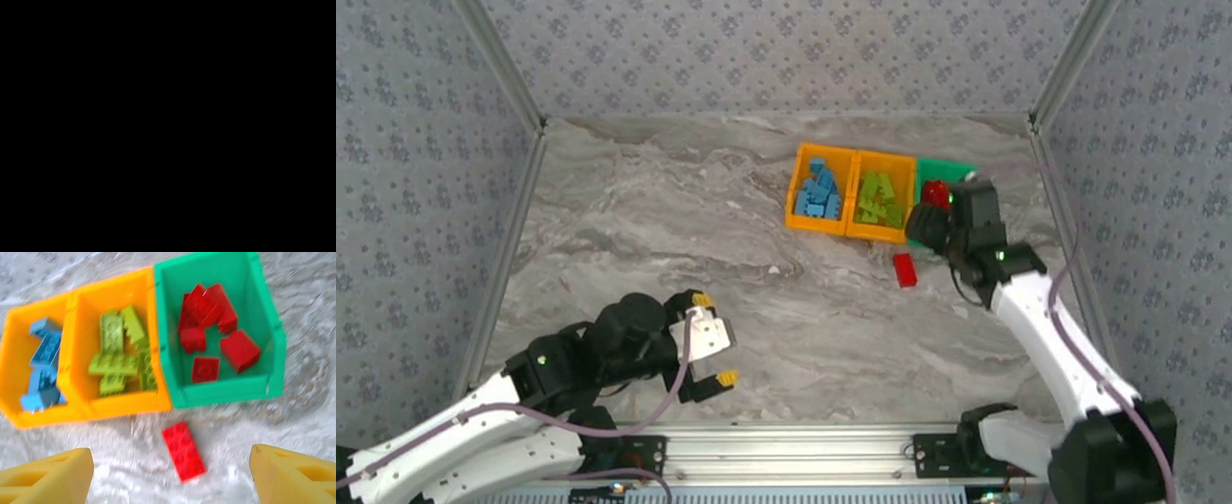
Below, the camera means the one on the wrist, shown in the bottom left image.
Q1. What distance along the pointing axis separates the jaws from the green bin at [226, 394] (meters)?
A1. 0.128 m

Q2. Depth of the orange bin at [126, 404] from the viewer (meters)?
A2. 0.251 m

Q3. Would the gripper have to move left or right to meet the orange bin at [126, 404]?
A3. left

